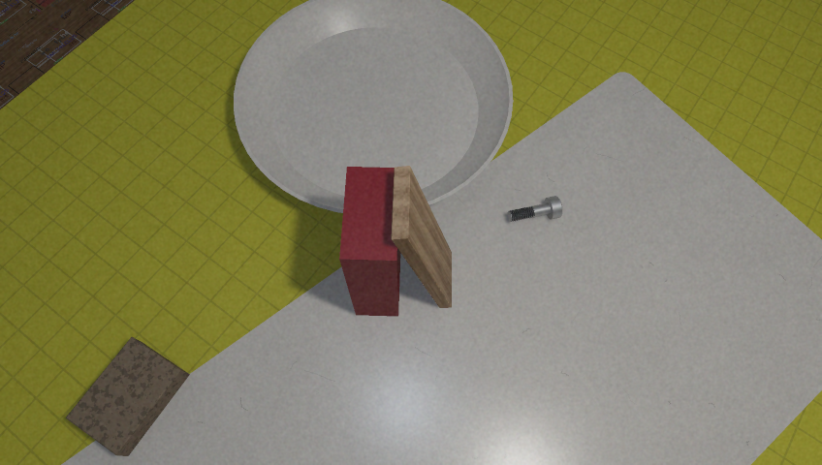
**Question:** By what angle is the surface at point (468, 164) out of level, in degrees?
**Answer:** 44

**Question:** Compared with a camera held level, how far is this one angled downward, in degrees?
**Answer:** 66

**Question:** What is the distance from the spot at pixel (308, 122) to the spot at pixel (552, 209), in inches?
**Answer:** 9

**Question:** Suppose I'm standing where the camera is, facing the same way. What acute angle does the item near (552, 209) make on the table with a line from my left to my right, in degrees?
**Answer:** 13

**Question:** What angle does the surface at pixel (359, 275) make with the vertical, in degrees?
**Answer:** 0

